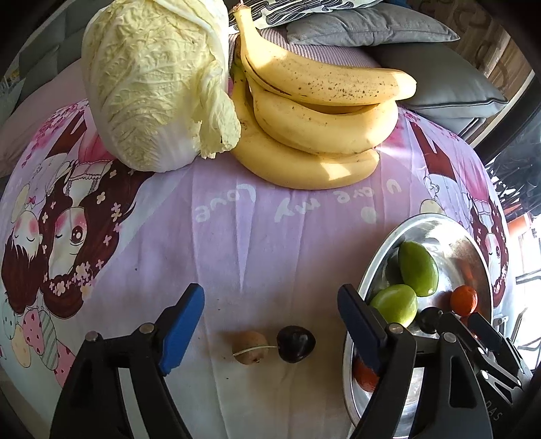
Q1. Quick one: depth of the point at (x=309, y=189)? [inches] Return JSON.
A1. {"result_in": 7}

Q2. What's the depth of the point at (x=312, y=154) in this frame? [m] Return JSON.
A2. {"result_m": 0.17}

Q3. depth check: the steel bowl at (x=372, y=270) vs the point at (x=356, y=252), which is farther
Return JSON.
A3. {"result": "point at (x=356, y=252)"}

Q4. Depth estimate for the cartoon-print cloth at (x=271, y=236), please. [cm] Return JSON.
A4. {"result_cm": 17}

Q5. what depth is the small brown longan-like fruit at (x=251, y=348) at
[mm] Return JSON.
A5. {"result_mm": 121}

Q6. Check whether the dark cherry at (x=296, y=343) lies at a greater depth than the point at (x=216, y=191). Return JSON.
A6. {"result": false}

